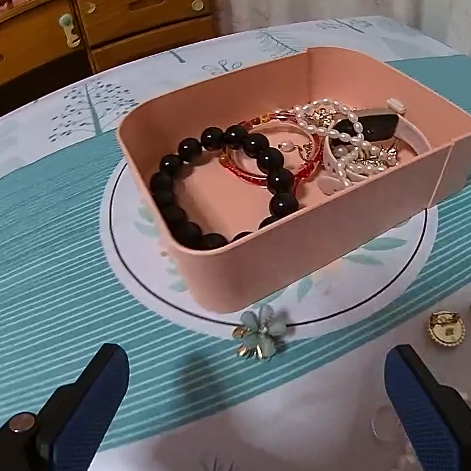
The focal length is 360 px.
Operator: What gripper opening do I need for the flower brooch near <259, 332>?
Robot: about 18 millimetres
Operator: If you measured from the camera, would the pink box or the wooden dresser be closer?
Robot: the pink box
